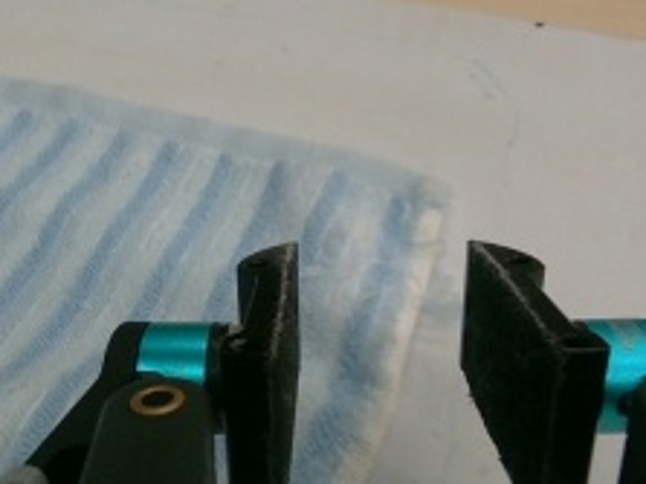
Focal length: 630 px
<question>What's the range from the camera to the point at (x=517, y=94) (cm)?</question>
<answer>approx. 20.8 centimeters</answer>
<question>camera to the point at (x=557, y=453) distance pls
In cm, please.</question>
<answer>approx. 7.7 centimeters</answer>
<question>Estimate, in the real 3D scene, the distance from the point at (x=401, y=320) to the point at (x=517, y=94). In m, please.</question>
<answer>approx. 0.096 meters</answer>
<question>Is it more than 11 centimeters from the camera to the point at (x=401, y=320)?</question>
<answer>yes</answer>
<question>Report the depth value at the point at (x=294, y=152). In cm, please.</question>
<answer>approx. 19.4 centimeters</answer>
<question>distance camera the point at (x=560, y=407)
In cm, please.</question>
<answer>approx. 7.5 centimeters</answer>
